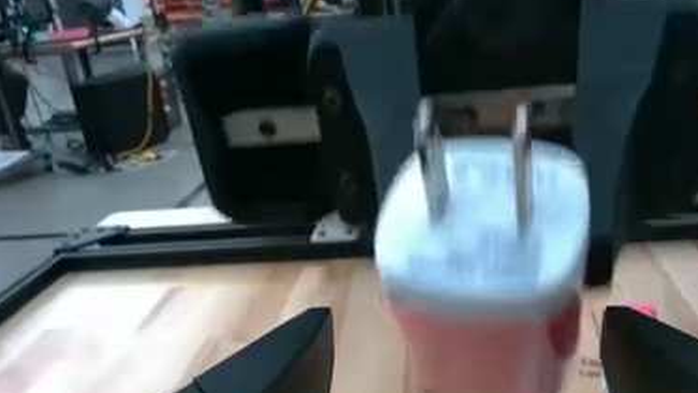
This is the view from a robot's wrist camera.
From where this photo was taken, how far away is the surface at x=455, y=167?

0.093 meters

What is the depth value of the surface at x=322, y=182?

0.197 meters

Find which of the surface at x=646, y=363 and the surface at x=227, y=283 lies farther from the camera.

The surface at x=227, y=283

What depth would a depth sensor at the camera report for the surface at x=680, y=191?

0.150 meters

The surface at x=238, y=317 — depth?

0.560 meters

From where this photo was taken, how far away is the surface at x=695, y=143?

0.144 meters

